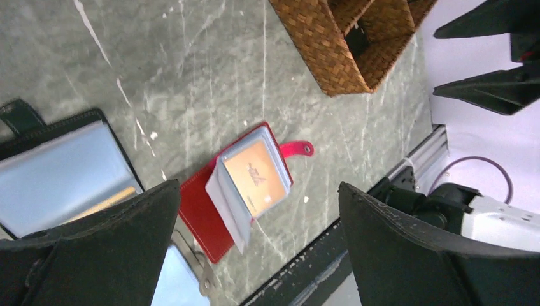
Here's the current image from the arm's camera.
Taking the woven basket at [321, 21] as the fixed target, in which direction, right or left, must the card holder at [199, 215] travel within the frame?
right

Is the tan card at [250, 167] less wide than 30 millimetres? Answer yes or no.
No

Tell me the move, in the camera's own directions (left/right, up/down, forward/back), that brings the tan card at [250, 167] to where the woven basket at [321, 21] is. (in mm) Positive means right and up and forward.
84, 171, -15

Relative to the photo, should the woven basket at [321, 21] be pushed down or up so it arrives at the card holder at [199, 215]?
down

